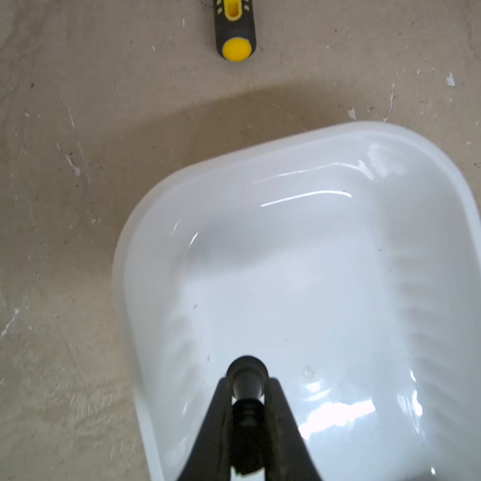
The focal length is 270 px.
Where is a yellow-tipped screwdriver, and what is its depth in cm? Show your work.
Location: (233, 30)
Endpoints: (214, 31), (255, 28)
Apparent size = √((255 - 214)² + (31 - 28)²) = 41 px
True size ≈ 2.4 cm
Depth = focal length · true size / apparent size = 270 · 2.4 / 41 = 15.8 cm
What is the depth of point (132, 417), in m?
0.182
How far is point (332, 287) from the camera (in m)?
0.180
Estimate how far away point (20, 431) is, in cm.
18.2
